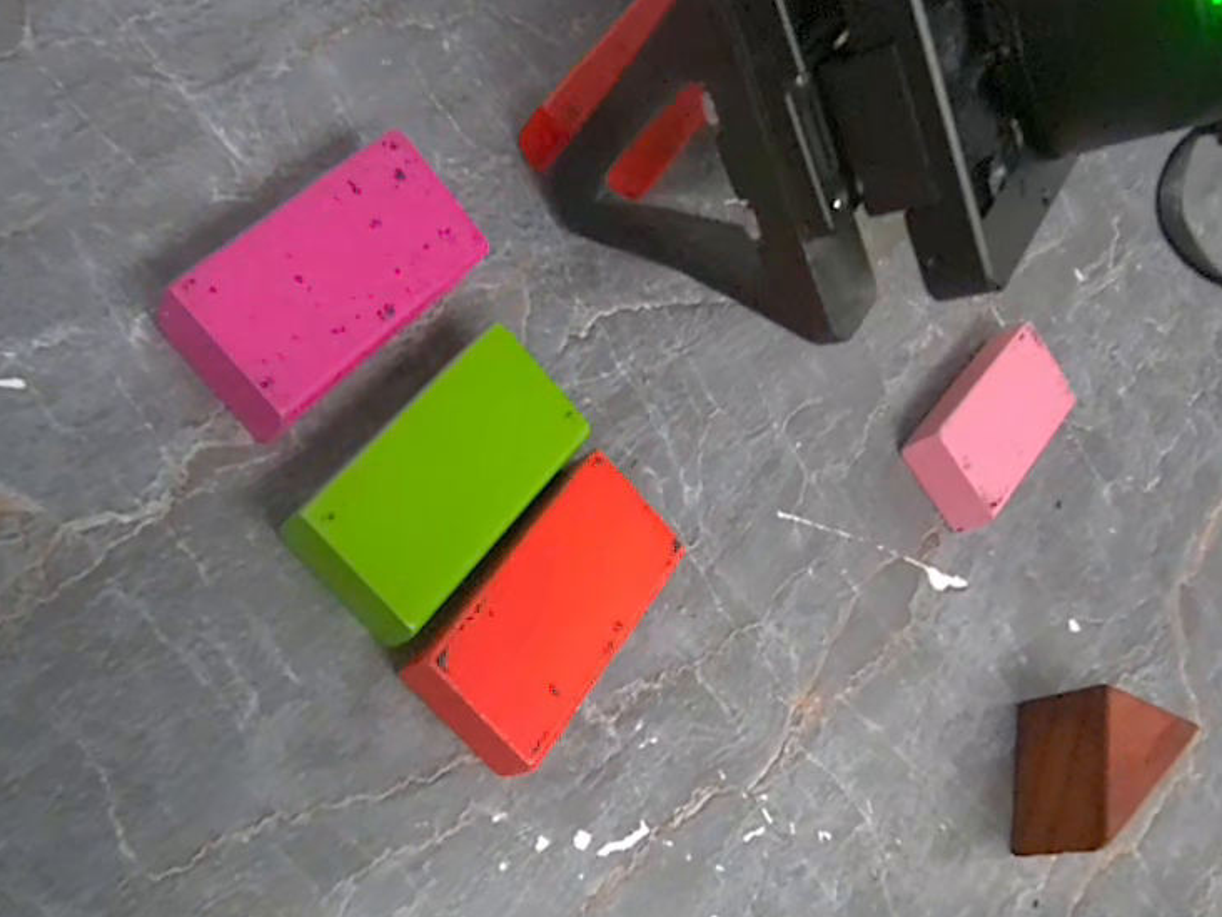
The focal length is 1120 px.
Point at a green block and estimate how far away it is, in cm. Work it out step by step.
Position in the image: (414, 511)
Opposite edges: (334, 594), (552, 384)
Span in pixels = √((552 − 334)² + (594 − 384)²) = 303 px
Actual span ≈ 6.1 cm
Depth = focal length × actual span ÷ span in pixels = 1120 × 6.1 ÷ 303 = 22.5 cm
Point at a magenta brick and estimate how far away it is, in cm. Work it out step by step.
Position in the image: (292, 303)
Opposite edges: (202, 380), (439, 182)
Span in pixels = √((439 − 202)² + (380 − 182)²) = 309 px
Actual span ≈ 6.1 cm
Depth = focal length × actual span ÷ span in pixels = 1120 × 6.1 ÷ 309 = 22.1 cm
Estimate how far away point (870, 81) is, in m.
0.190
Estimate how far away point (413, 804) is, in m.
0.216
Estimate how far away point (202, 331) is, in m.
0.197
